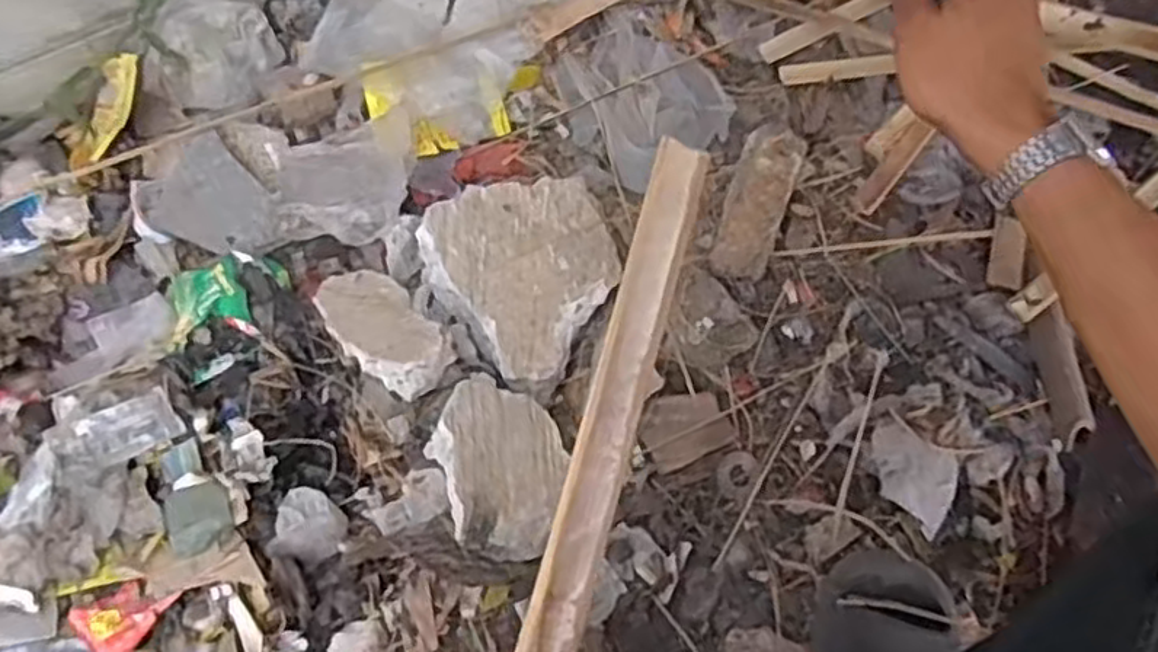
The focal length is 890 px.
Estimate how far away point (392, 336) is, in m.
0.86
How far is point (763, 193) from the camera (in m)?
0.89
